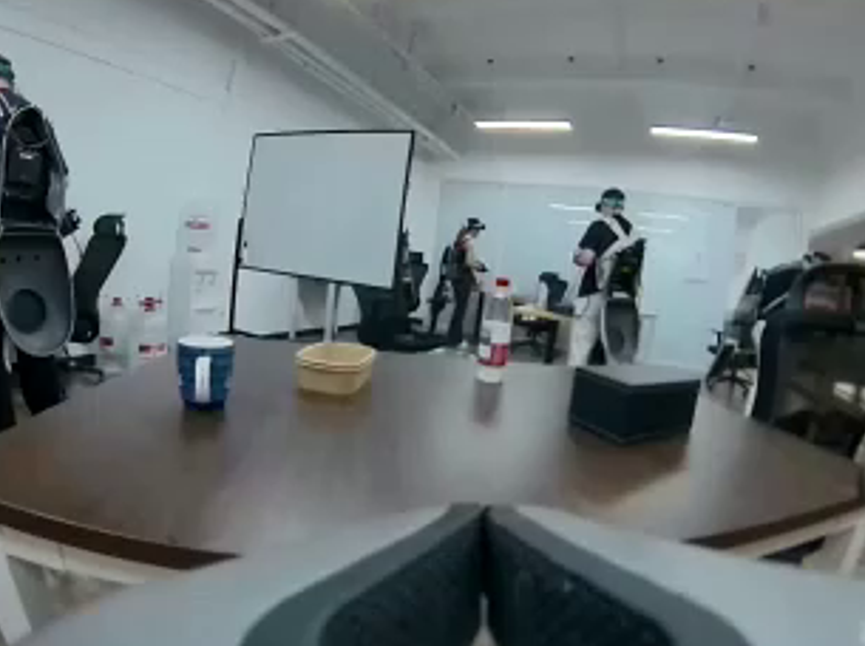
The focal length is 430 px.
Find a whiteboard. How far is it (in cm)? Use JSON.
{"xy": [327, 194], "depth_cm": 256.0}
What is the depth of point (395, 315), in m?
2.939
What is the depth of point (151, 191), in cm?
293.3
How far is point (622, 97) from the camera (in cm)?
588.3
